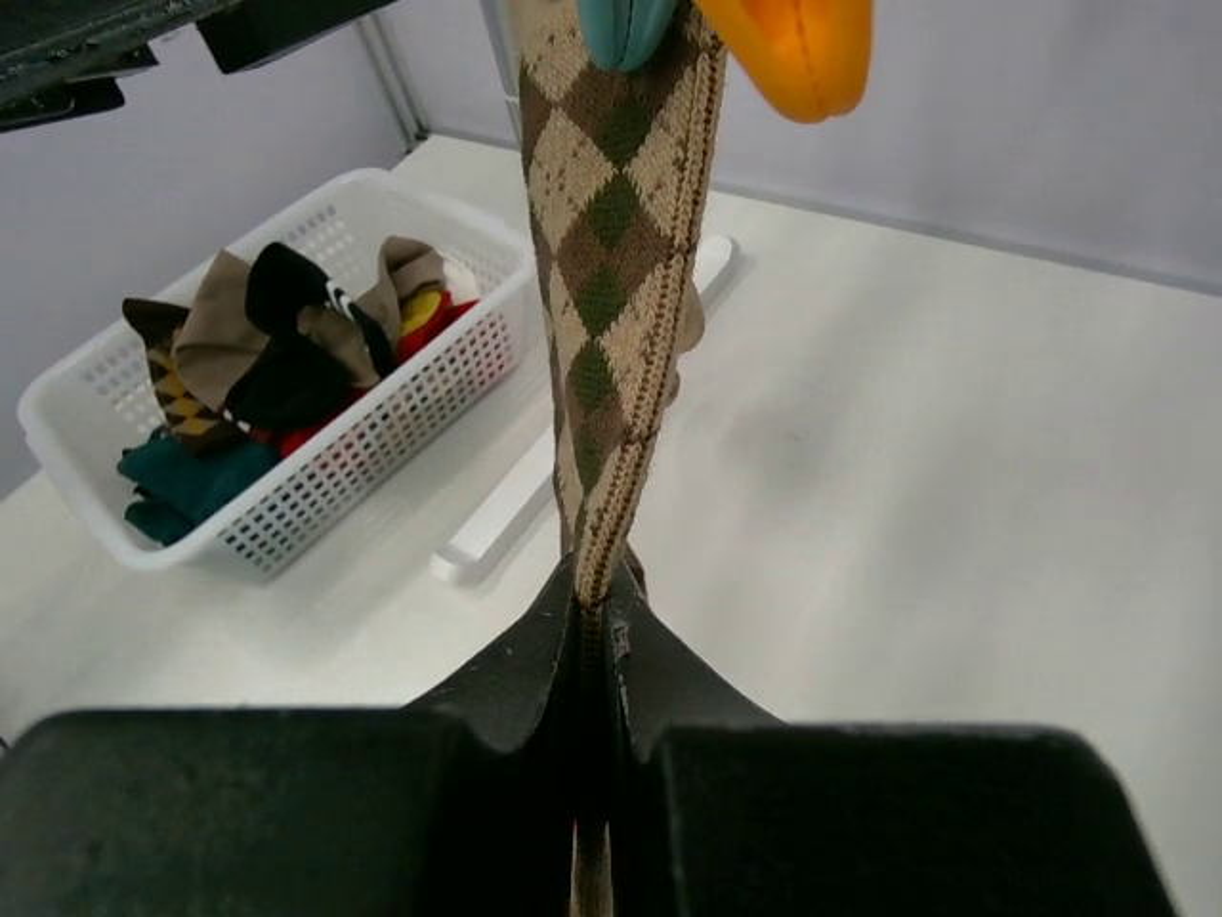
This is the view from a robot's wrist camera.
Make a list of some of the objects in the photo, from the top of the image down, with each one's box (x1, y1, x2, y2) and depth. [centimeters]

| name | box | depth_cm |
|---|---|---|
| white plastic basket | [19, 170, 535, 577] | 58.9 |
| white plastic bar | [430, 237, 737, 586] | 50.4 |

